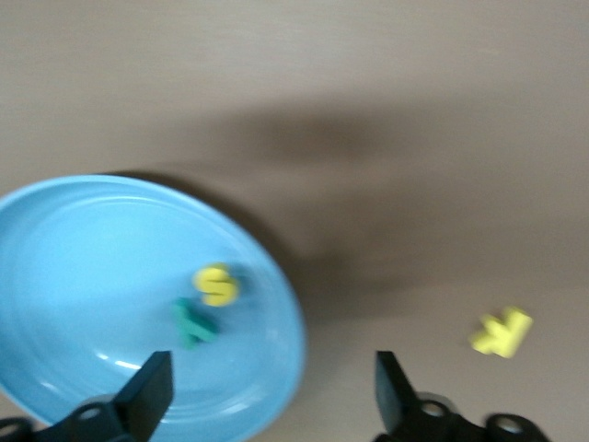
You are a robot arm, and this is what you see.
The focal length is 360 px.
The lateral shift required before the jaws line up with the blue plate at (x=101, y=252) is 103 millimeters to the left.
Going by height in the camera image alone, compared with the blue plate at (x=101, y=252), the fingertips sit lower.
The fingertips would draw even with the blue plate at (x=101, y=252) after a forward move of 45 millimeters.
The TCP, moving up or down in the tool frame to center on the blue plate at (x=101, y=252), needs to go 42 millimeters up.
